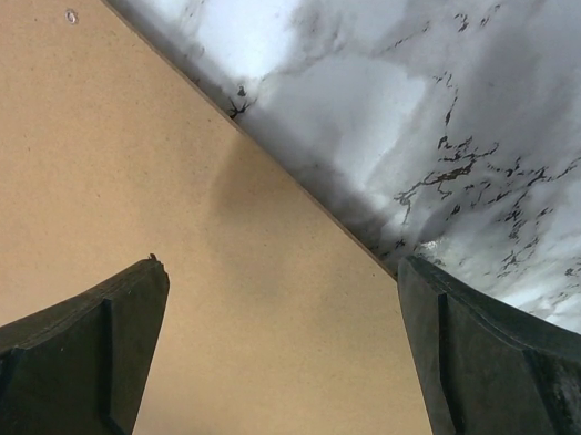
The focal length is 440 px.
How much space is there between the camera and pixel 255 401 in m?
0.231

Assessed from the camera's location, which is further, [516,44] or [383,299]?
[383,299]

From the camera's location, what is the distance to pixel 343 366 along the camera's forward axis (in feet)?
0.627

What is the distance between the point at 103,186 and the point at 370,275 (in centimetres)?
11.8

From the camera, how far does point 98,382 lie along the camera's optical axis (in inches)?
3.97

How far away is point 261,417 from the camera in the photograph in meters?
0.238

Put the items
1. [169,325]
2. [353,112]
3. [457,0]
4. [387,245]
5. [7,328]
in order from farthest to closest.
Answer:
[169,325] → [387,245] → [353,112] → [457,0] → [7,328]

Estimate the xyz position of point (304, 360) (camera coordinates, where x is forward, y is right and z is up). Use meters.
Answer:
(0.198, 0.006, -0.065)

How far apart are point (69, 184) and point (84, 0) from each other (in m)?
0.083

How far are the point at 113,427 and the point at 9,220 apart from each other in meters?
0.169

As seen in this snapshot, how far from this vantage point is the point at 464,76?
0.119 metres

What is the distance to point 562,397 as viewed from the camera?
0.191 ft

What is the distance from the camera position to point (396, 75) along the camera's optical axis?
0.414 feet

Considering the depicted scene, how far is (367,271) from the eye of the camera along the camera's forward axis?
6.26 inches

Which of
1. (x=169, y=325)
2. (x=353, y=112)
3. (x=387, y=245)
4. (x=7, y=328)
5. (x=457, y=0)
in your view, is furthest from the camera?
(x=169, y=325)

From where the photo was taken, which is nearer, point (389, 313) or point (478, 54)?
point (478, 54)

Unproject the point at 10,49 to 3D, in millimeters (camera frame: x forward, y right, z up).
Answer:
(162, -105, 63)

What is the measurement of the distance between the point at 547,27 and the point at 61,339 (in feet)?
0.432

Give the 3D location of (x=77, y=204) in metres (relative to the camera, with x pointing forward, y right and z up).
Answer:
(0.202, -0.098, 0.006)

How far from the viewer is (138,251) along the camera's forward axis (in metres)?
0.203

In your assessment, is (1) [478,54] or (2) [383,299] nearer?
(1) [478,54]

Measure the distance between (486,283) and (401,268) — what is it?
0.107 feet

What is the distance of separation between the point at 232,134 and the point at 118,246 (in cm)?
9.3
